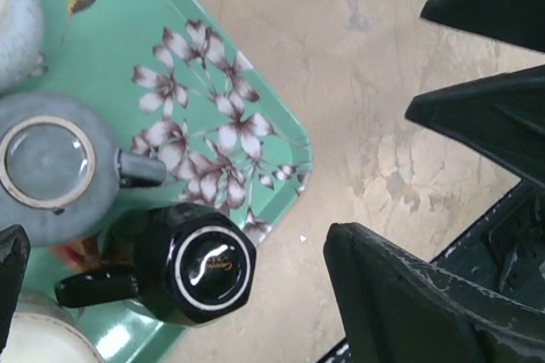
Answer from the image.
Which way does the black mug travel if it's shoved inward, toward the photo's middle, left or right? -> right
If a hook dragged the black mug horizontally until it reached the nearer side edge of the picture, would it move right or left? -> left
